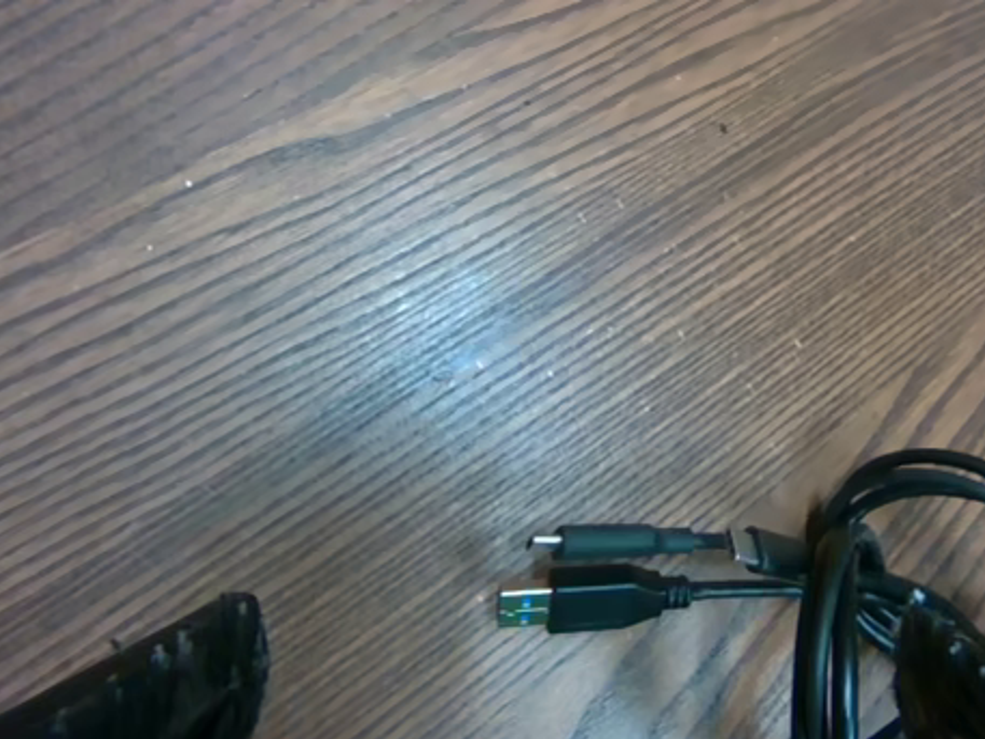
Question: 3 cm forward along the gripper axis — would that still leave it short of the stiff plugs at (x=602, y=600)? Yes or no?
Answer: Yes.

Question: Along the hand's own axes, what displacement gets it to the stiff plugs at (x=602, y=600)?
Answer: Right: 0.3 cm, down: 4.6 cm, forward: 5.7 cm.

